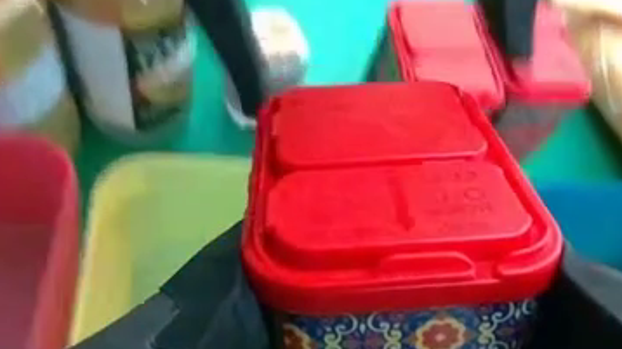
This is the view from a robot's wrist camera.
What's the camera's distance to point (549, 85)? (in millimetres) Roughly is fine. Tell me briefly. The camera is 260 millimeters from point (549, 85).
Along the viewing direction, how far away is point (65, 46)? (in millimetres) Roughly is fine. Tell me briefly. Depth: 242 millimeters.
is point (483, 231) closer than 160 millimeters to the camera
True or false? True.
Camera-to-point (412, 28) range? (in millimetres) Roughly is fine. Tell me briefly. Depth: 262 millimeters.
